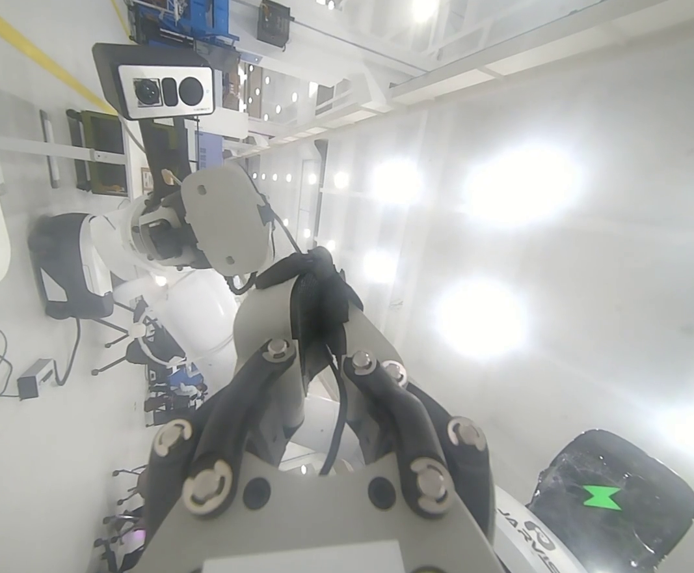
**Give an estimate of the distance between the surface at (x=506, y=529) and the surface at (x=664, y=299). Use m. Just the number.**
3.54

**How far is the surface at (x=553, y=116) from where the picture was taken, in m? Just the number.**
3.55

**Need to know how much deeper the surface at (x=142, y=419) is than the surface at (x=10, y=32). Use m. Just the number.**
2.35

**dist the surface at (x=142, y=419) to the surface at (x=10, y=32), in m? Just the number.**
4.09

**Tell me the distance between the camera and the surface at (x=13, y=282). Use m. Just the number.**
1.42

**which is nearer, the surface at (x=506, y=529) or the surface at (x=664, y=299)**
surface at (x=506, y=529)

**I need to know: is the surface at (x=97, y=331) over 6 m from the camera?**
No

**Give the 3D distance separating the surface at (x=13, y=282) and the surface at (x=553, y=116). Use m. Just the number.**
5.06

